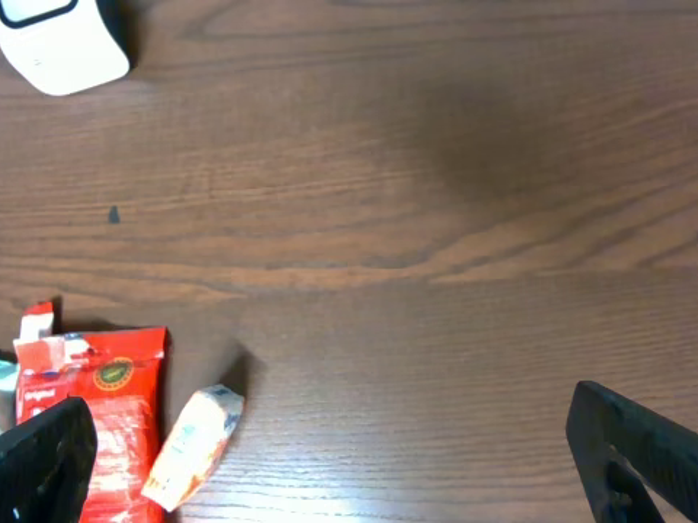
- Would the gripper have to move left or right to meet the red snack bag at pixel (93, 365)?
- left
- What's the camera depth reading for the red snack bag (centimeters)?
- 35.3 centimeters
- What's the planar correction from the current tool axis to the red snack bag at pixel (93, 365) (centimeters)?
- 17.1 centimeters left, 14.8 centimeters down
